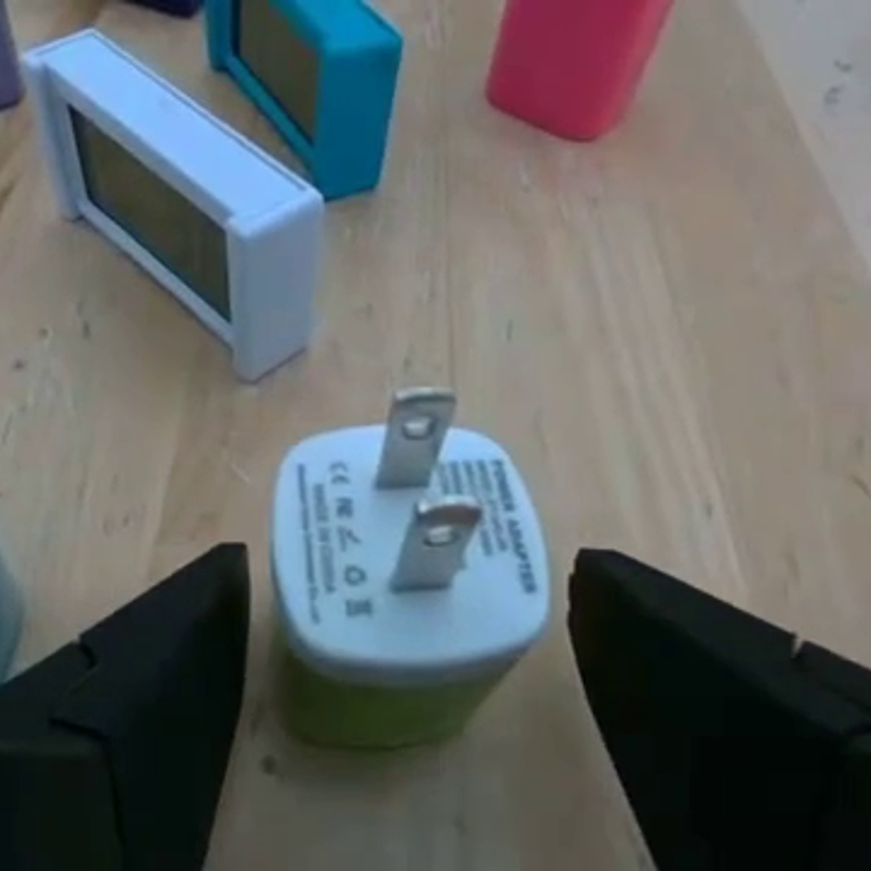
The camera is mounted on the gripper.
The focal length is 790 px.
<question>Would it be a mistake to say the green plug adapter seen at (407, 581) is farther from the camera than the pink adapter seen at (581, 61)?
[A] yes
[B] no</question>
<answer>A</answer>
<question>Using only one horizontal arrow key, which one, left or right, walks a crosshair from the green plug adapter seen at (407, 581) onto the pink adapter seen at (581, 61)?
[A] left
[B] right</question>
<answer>B</answer>
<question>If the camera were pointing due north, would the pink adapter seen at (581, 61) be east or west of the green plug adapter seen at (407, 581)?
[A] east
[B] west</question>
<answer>A</answer>
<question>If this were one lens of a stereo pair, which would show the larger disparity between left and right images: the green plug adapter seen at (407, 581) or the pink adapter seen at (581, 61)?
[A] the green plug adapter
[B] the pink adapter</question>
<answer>A</answer>
